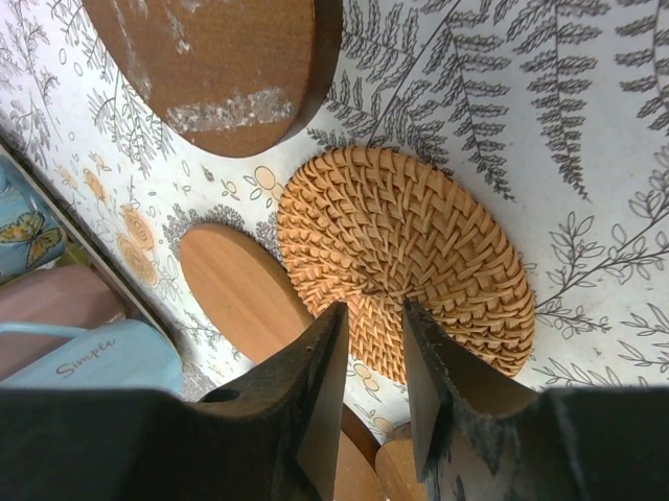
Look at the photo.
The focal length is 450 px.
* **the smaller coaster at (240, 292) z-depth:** 221 millimeters.
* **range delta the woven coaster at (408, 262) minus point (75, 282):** -217 millimeters.
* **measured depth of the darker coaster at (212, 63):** 140 millimeters.
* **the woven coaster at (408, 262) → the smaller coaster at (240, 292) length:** 105 millimeters.
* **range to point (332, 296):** 176 millimeters.
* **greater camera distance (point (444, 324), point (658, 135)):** Point (444, 324).
